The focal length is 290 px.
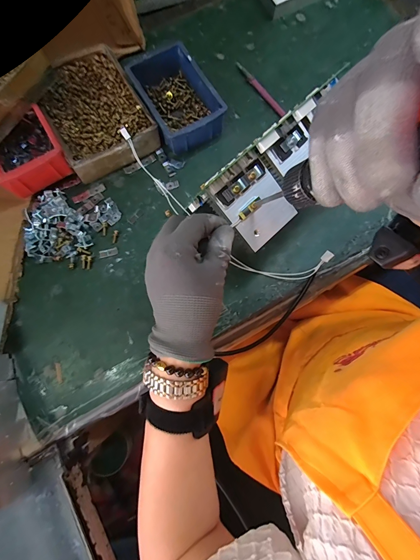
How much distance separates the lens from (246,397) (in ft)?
1.54

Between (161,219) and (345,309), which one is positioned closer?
(161,219)

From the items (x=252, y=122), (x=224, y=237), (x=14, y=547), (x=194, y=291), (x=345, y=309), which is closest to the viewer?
(x=194, y=291)

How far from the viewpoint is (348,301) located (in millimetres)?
532

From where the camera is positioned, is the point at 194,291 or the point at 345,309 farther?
the point at 345,309

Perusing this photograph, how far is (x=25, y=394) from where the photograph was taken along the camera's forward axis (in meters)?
0.37

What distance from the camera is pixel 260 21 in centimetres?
50.0

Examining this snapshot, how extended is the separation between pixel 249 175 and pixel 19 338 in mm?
352

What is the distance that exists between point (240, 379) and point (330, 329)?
165 mm

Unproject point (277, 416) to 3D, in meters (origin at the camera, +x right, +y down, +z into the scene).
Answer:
(0.101, 0.203, 0.436)

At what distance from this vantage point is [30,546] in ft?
1.14

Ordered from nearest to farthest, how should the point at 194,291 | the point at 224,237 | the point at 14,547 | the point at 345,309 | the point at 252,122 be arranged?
1. the point at 194,291
2. the point at 224,237
3. the point at 14,547
4. the point at 252,122
5. the point at 345,309

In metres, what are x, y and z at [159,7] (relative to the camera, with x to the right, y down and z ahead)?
(-0.088, -0.471, 0.508)

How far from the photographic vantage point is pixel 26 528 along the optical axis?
351 millimetres

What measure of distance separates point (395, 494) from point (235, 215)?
0.810ft

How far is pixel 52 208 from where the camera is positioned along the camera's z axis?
0.42 metres

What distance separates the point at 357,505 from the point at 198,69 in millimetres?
503

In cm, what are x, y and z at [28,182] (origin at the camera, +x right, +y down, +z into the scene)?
(-24.8, -13.3, 40.0)

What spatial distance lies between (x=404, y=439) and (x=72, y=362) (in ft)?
1.17

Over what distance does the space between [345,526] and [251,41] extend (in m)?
0.63

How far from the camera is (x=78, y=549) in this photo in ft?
1.13

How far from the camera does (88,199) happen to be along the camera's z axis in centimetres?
42.9

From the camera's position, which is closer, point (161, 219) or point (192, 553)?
point (192, 553)
